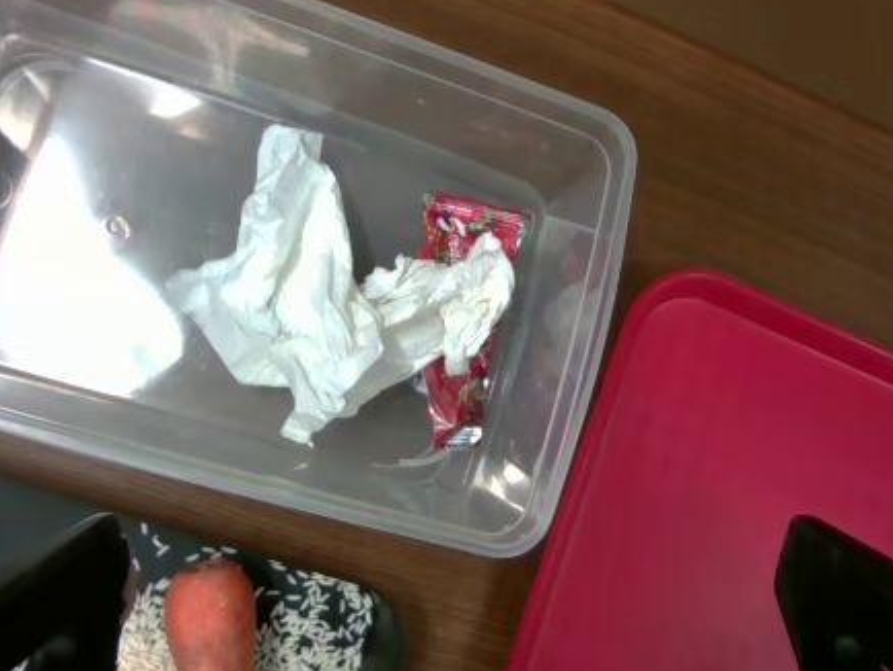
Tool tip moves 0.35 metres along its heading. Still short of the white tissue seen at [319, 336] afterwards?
no
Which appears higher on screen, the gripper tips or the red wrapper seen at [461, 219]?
the red wrapper seen at [461, 219]
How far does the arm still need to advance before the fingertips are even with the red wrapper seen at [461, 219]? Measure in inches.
10.3
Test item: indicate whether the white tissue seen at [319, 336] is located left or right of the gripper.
left
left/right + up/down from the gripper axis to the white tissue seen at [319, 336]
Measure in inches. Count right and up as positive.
[-2.5, -2.8]
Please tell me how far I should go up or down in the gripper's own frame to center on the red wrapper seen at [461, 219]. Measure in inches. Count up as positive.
-1.4
